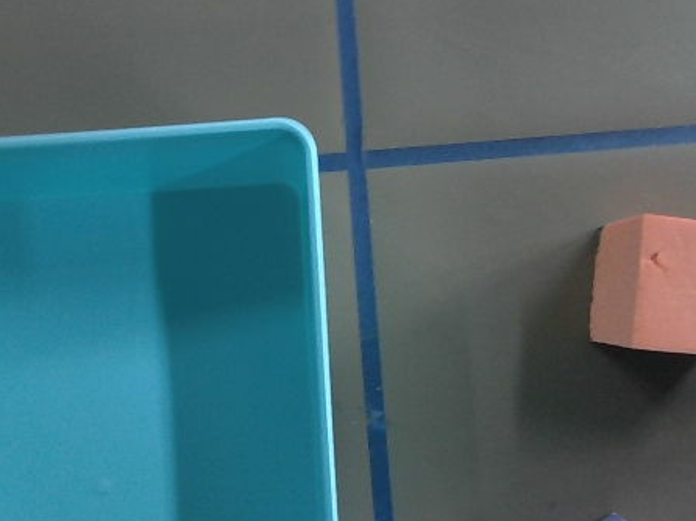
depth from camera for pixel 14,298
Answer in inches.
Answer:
15.0 in.
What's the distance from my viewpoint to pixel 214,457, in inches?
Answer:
15.0 in.
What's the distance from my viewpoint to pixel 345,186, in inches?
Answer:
15.3 in.
